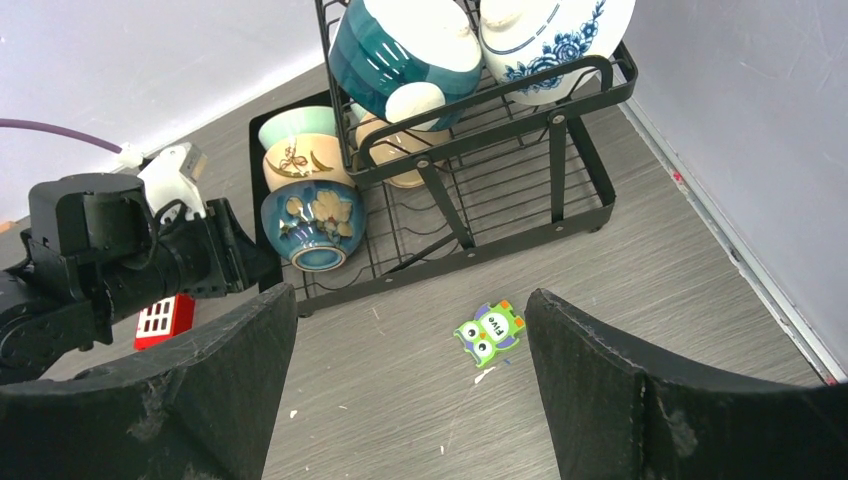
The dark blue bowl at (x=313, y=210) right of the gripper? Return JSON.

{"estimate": false}

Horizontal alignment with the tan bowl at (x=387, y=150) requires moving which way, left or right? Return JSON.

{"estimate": "left"}

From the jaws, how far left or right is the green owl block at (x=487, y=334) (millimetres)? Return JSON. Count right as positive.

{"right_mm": 77}

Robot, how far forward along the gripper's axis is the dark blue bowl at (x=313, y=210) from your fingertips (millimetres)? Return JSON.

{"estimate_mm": 239}

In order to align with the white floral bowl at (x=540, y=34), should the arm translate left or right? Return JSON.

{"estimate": "right"}

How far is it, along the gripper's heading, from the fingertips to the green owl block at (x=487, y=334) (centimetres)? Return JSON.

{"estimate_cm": 14.3}

